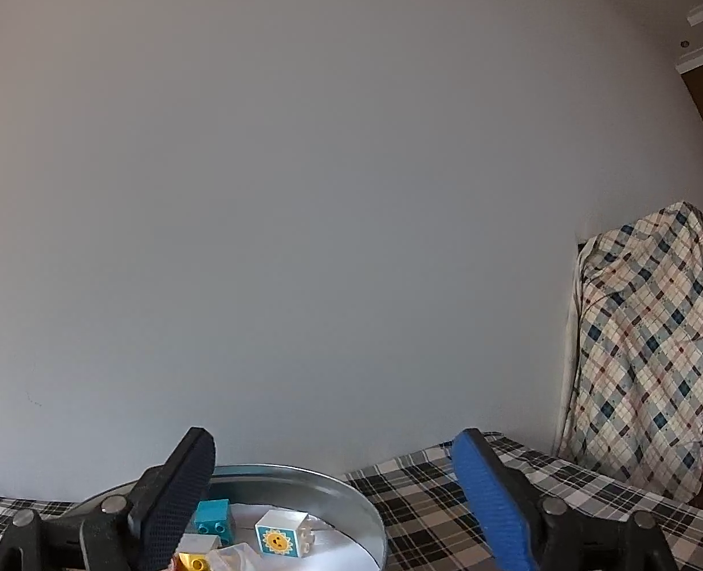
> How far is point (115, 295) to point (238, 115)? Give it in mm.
264
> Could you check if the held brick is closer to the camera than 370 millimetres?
held brick not found
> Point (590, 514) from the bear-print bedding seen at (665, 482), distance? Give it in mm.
no bear-print bedding in view
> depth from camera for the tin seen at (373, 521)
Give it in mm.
204
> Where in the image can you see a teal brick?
(214, 518)
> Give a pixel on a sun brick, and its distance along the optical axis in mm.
(277, 540), 219 millimetres
